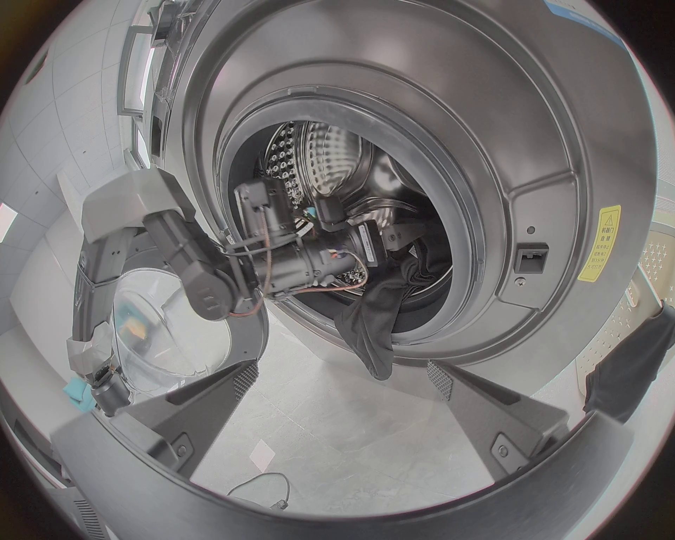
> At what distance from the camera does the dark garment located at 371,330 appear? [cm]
It's roughly 25.3cm from the lens.
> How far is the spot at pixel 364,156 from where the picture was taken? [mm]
Somewhere near 349mm.
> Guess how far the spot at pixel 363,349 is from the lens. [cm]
Roughly 25.6cm from the viewpoint.
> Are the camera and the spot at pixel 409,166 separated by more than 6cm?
yes
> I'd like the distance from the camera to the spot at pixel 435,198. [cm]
About 9.4cm.
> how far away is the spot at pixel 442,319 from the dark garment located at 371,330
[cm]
I get 11.1cm.
